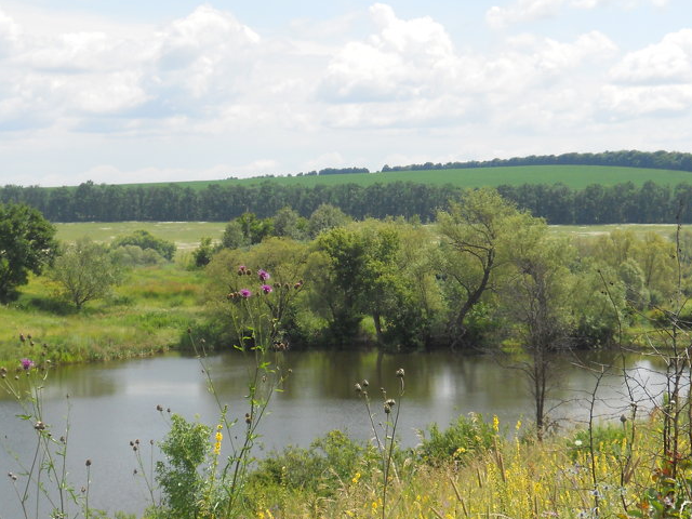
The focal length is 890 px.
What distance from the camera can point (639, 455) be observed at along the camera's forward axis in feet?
14.3

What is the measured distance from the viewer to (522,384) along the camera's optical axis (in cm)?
3293

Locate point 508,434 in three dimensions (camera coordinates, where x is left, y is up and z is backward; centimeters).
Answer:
(-309, -332, -1666)

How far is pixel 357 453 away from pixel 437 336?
29411 millimetres

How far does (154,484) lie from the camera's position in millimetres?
19367

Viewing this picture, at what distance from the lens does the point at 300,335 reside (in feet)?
149

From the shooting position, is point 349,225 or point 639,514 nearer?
point 639,514

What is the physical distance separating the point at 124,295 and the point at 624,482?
172 ft

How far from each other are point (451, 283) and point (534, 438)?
1504 inches

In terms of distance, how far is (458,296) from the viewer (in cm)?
4578

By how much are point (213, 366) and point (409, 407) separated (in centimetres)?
1331

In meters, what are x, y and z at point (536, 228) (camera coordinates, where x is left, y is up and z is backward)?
(-9.70, 1.55, -44.96)

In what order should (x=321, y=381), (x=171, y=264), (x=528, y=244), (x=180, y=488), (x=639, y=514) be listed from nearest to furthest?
1. (x=639, y=514)
2. (x=180, y=488)
3. (x=321, y=381)
4. (x=528, y=244)
5. (x=171, y=264)

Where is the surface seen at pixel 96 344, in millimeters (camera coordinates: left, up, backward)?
(12195, -4189, -44087)

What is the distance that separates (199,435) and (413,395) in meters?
19.2

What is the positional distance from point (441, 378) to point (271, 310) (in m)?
32.2

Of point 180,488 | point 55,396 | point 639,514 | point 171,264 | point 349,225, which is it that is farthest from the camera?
point 171,264

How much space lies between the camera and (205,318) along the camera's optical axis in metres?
47.5

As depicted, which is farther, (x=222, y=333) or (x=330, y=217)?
(x=330, y=217)

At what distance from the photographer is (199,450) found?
13.3 metres

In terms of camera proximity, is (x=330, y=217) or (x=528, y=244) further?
(x=330, y=217)

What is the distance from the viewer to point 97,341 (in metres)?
44.5

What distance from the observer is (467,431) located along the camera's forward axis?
1567 cm
